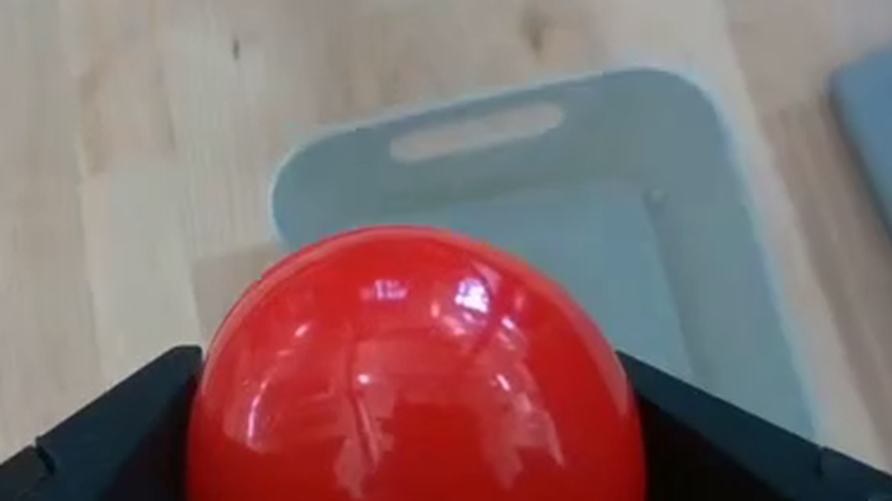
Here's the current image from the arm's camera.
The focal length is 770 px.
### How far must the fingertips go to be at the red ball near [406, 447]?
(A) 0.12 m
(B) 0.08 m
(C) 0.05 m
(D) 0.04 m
D

